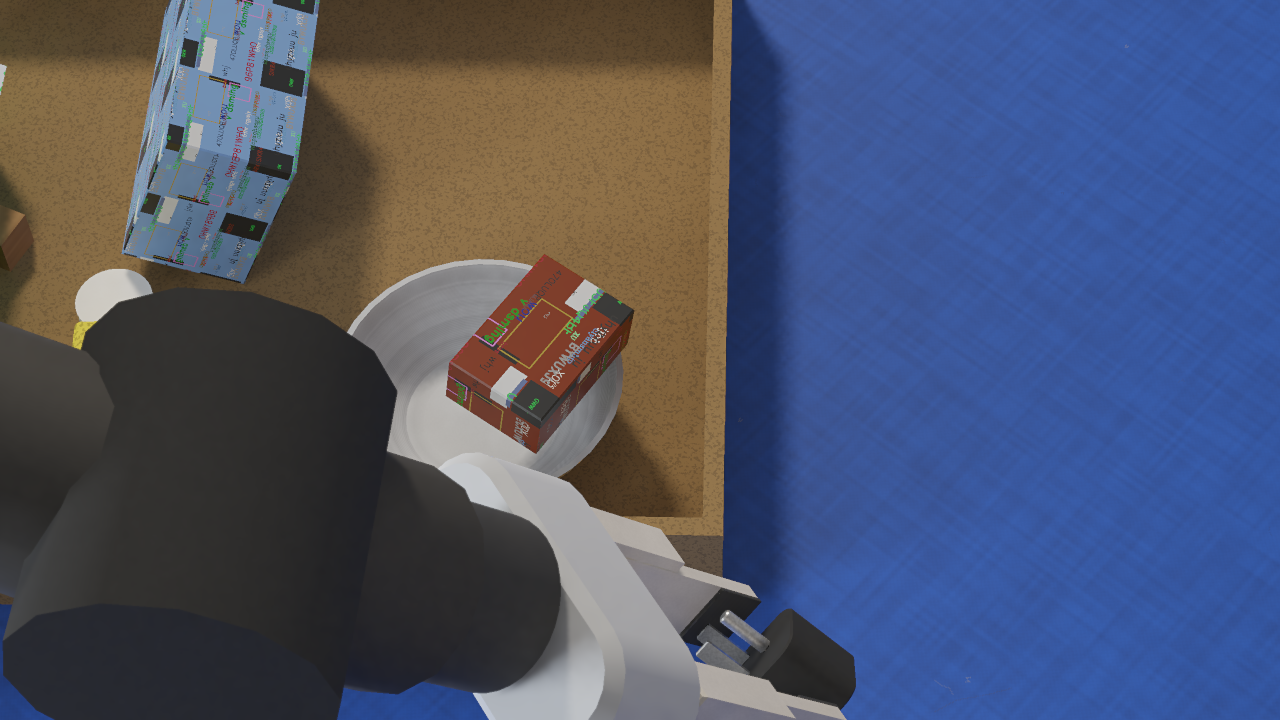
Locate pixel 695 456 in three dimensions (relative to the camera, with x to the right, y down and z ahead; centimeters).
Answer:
(2.7, 4.7, 126.1)

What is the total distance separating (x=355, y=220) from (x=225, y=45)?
0.123 metres

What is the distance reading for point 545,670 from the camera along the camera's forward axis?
2.374ft

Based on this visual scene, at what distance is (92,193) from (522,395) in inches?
11.94

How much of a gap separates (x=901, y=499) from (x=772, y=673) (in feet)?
1.412

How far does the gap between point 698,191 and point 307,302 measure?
209 millimetres

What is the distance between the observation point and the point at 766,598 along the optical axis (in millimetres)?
1219

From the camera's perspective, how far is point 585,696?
2.337 ft

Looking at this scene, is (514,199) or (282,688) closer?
(282,688)

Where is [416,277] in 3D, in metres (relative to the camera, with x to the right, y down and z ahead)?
(-0.109, -0.040, 1.276)

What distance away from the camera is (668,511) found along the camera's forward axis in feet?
4.080

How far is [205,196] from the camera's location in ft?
4.148

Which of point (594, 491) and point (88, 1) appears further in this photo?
point (88, 1)

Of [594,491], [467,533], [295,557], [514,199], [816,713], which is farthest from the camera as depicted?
[514,199]

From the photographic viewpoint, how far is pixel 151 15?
1.429 metres

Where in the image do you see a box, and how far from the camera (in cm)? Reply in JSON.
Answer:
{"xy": [539, 353], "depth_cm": 120.6}

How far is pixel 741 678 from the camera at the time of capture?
0.777m

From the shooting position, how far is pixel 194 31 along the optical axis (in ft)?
4.167
